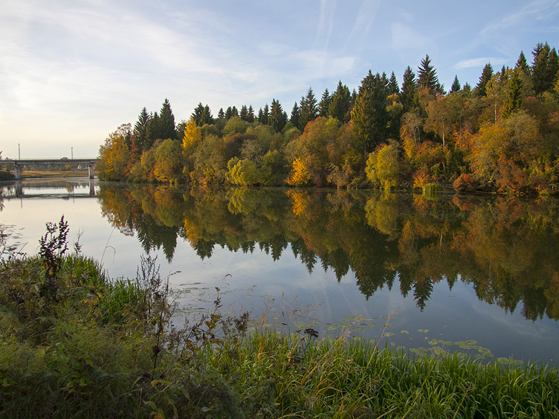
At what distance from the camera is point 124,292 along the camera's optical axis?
7097 millimetres

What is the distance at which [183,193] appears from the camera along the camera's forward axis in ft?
144

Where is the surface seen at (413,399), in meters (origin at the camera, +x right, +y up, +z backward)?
(1.53, -2.17, -4.19)

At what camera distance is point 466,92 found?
161ft

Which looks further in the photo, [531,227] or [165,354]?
[531,227]

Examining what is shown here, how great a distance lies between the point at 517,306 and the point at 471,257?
443 centimetres

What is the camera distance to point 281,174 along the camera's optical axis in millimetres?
55376

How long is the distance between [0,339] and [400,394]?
13.6ft

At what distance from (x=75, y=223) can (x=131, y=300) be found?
15.1m

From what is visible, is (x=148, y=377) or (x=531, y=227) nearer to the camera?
(x=148, y=377)

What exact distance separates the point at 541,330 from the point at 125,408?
24.3 feet

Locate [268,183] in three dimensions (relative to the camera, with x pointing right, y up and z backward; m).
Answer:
(-1.60, 3.96, -54.93)

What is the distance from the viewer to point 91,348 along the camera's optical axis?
3.45 metres

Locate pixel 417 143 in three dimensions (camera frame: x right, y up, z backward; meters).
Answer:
(16.17, 7.76, -43.23)

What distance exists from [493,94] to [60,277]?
1833 inches

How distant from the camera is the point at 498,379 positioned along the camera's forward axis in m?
4.44

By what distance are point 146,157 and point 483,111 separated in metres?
55.4

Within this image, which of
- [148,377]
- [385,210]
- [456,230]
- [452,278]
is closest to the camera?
[148,377]

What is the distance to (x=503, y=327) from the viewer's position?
7.10 metres

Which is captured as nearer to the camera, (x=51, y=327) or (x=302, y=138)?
(x=51, y=327)

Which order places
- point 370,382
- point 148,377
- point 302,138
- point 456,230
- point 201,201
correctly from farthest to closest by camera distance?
point 302,138
point 201,201
point 456,230
point 370,382
point 148,377

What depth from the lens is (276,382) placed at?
4.16m

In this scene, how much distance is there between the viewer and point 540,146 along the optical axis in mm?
32224
